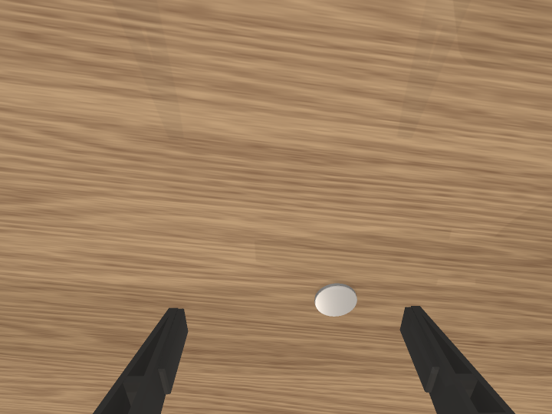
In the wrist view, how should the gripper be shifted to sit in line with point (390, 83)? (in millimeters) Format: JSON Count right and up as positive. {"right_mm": 33, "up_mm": 69}
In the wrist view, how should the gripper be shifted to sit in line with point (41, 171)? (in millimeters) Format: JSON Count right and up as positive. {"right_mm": -97, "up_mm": 36}
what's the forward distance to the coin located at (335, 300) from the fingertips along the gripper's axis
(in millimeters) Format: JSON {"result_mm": 40}
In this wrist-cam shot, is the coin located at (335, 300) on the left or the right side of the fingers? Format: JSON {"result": "right"}
